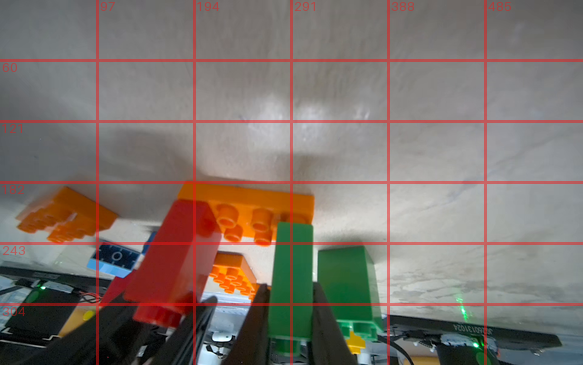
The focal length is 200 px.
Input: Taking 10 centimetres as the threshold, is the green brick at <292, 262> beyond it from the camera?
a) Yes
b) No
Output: b) No
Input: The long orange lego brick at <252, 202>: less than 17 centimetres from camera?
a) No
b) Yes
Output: b) Yes
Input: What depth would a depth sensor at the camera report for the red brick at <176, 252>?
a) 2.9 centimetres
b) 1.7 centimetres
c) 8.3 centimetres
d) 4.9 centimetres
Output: c) 8.3 centimetres
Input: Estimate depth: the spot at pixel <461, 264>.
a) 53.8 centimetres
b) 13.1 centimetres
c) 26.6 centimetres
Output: b) 13.1 centimetres
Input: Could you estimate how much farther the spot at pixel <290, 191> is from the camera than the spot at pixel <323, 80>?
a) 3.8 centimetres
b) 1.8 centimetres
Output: a) 3.8 centimetres
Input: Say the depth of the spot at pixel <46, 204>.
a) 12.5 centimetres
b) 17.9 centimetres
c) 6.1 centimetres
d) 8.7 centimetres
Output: a) 12.5 centimetres
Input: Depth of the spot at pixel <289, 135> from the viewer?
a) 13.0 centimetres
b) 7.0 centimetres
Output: b) 7.0 centimetres
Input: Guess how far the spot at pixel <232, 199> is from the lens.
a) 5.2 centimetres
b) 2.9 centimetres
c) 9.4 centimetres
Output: c) 9.4 centimetres
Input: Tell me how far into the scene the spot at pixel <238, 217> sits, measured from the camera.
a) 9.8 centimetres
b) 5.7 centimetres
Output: a) 9.8 centimetres
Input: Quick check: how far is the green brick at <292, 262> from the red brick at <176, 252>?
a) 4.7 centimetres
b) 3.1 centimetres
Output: a) 4.7 centimetres
